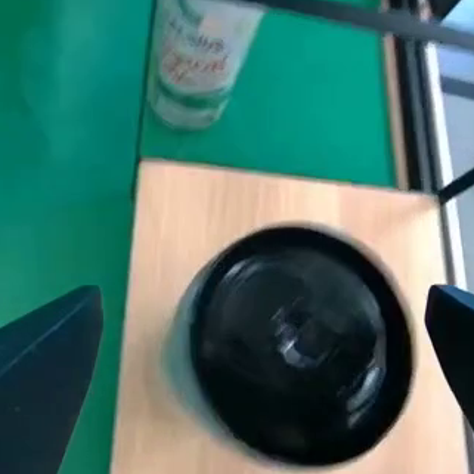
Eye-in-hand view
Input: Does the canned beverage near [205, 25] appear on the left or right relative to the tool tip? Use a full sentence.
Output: With respect to the fingers, the canned beverage near [205, 25] is located on the left.
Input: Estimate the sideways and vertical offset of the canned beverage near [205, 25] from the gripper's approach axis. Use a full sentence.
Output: To line the gripper up with the canned beverage near [205, 25] in its own frame, it should move 0.025 metres left and 0.068 metres up.
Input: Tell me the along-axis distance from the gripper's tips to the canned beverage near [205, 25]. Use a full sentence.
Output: Ignoring sideways offset, the canned beverage near [205, 25] is ahead of the fingertips along the gripper's axis by 0.164 metres.
